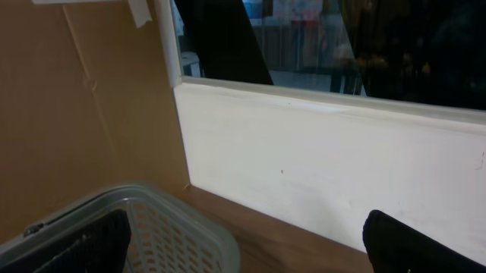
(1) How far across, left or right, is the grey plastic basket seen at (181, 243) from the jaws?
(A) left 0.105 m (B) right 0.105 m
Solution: (A)
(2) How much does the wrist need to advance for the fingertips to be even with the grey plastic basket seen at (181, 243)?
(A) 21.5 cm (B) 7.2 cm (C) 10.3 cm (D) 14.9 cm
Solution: (A)
